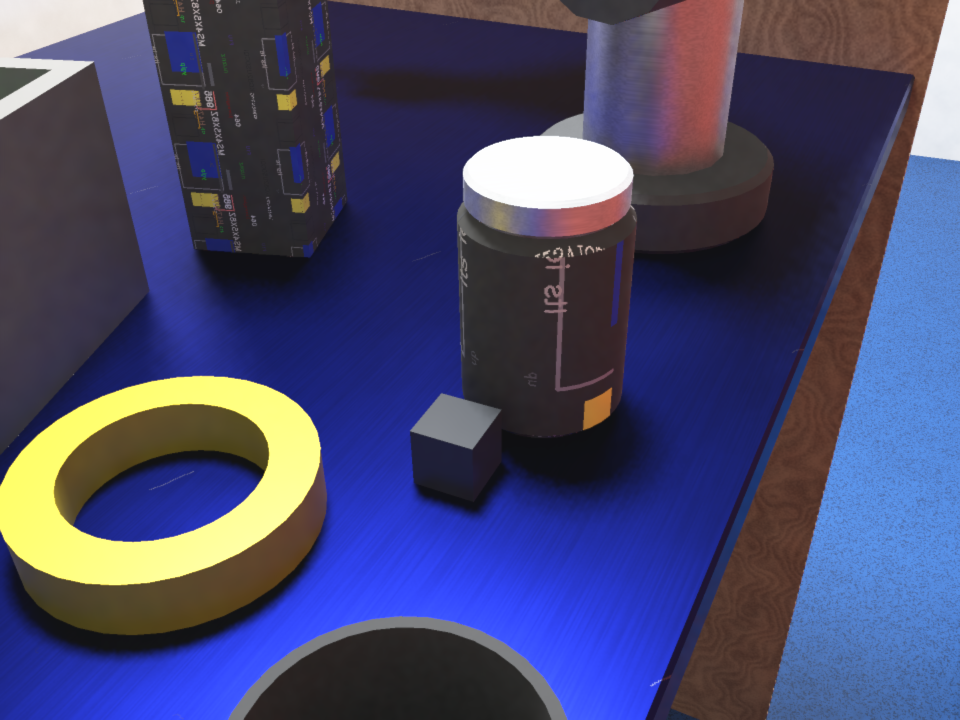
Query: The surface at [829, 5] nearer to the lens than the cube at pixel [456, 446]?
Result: no
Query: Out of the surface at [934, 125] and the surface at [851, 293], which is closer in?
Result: surface at [851, 293]
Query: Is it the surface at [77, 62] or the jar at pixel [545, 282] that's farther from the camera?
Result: surface at [77, 62]
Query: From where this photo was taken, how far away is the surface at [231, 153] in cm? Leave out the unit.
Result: 50.1
